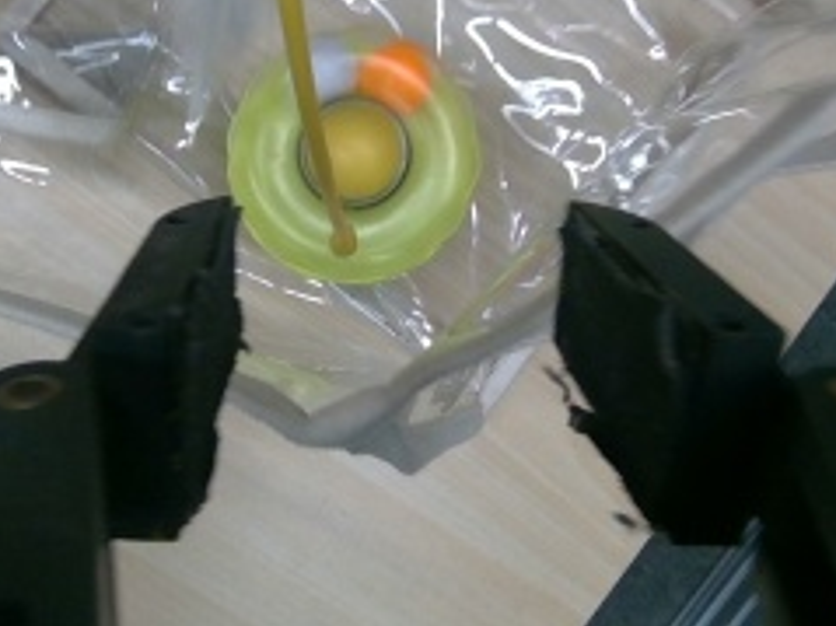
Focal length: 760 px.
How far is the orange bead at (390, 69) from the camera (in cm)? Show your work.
True span ≈ 2.4 cm
Edges: (364, 57), (429, 89)
Span in pixels = √((429 - 364)² + (89 - 57)²) = 72 px
Distance = focal length · true span / span in pixels = 760 · 2.4 / 72 = 25.3 cm
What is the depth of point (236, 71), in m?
0.30
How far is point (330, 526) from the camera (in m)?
0.32
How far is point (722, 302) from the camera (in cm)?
7.6
